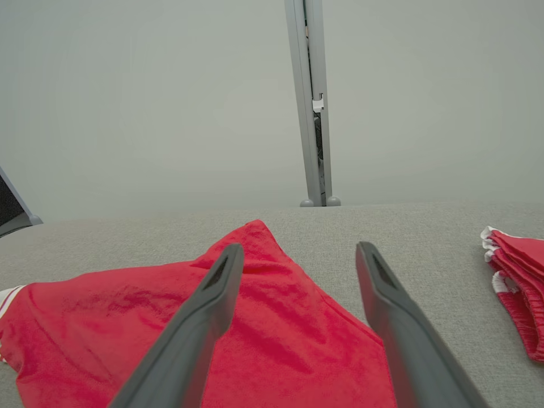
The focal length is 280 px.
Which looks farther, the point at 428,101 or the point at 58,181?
the point at 58,181

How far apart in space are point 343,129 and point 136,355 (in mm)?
618

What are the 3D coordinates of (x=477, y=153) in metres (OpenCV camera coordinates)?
(0.486, -0.120, 0.627)

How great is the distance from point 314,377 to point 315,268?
5.11 inches

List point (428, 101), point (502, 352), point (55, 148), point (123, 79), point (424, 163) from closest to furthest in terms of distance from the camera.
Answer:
point (502, 352)
point (428, 101)
point (424, 163)
point (123, 79)
point (55, 148)

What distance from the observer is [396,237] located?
1.151ft

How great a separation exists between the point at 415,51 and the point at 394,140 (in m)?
0.186

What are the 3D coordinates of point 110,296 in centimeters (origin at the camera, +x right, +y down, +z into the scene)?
(-14.6, 8.4, 25.7)

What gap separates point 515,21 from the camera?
1.666 feet

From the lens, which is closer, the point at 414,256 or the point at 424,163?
the point at 414,256

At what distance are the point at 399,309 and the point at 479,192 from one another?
0.769m

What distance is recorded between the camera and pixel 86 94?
2.574 feet

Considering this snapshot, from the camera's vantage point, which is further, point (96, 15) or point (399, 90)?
point (96, 15)

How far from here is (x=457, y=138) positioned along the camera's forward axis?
62.5cm

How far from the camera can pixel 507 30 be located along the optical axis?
51.8 cm

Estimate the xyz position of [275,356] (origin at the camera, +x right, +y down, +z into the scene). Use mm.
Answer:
(2, 124, 218)

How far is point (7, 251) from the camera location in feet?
1.702

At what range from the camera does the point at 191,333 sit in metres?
0.069

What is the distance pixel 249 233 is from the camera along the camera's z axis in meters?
0.284

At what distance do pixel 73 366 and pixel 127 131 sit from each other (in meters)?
0.699

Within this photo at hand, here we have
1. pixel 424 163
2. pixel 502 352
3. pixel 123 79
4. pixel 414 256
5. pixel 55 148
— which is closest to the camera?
pixel 502 352

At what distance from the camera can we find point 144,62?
71.2 centimetres

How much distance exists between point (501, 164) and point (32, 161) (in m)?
1.331
